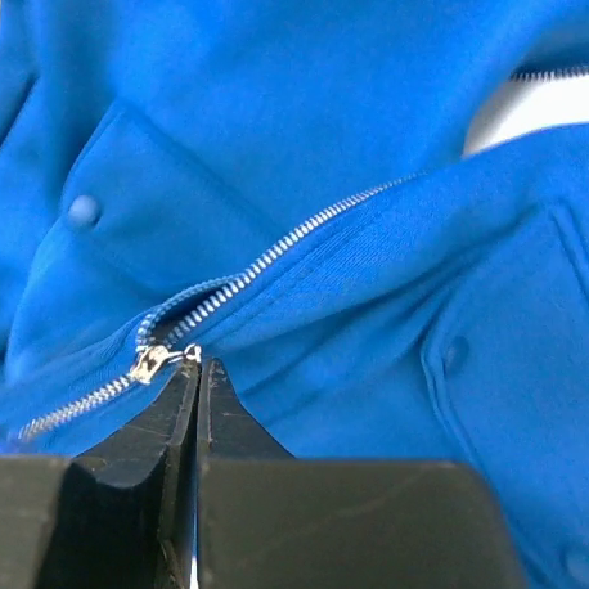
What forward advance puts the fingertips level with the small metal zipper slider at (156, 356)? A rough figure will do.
6 mm
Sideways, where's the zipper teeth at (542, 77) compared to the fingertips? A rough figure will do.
right 144 mm
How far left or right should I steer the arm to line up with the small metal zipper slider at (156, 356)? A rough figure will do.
left 15 mm
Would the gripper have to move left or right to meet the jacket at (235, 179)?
right
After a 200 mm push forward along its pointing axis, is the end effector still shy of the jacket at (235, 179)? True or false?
false
